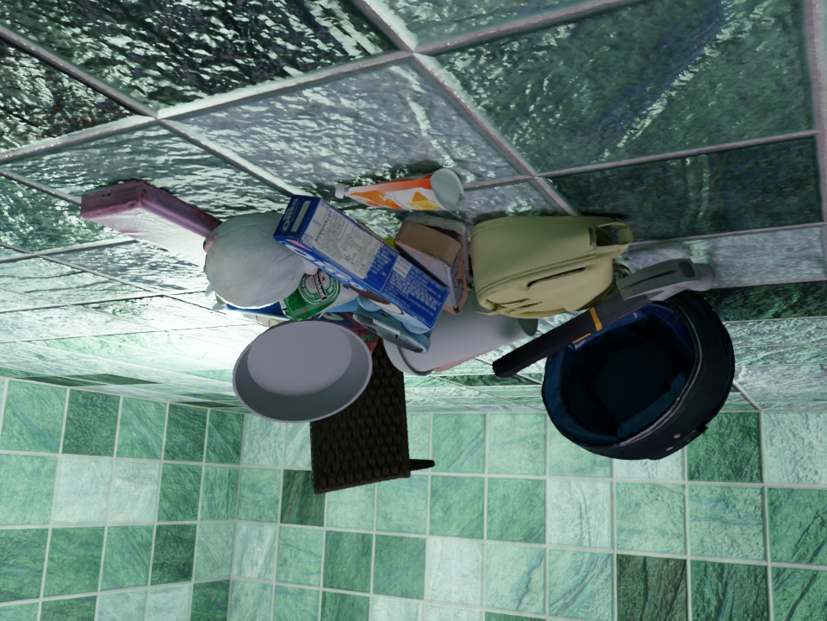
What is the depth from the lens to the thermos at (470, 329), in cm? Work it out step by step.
Opposite edges: (400, 370), (533, 319)
Real size across the line of sight ≈ 21.9 cm
Apparent size = √((533 - 400)² + (370 - 319)²) = 142 px
Focal length ≈ 790 px
Distance = focal length × real size / apparent size = 790 × 21.9 / 142 = 121.8 cm
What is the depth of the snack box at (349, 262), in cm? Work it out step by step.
Opposite edges: (284, 211), (439, 314)
Real size across the line of sight ≈ 21.1 cm
Apparent size = √((439 - 284)² + (314 - 211)²) = 186 px
Distance = focal length × real size / apparent size = 790 × 21.1 / 186 = 89.6 cm
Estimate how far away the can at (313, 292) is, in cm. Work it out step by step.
Opposite edges: (284, 313), (346, 286)
Real size across the line of sight ≈ 8.6 cm
Apparent size = √((346 - 284)² + (313 - 286)²) = 68 px
Distance = focal length × real size / apparent size = 790 × 8.6 / 68 = 99.9 cm
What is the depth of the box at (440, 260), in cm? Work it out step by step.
Opposite edges: (403, 219), (465, 302)
Real size across the line of sight ≈ 12.8 cm
Apparent size = √((465 - 403)² + (302 - 219)²) = 104 px
Distance = focal length × real size / apparent size = 790 × 12.8 / 104 = 97.2 cm
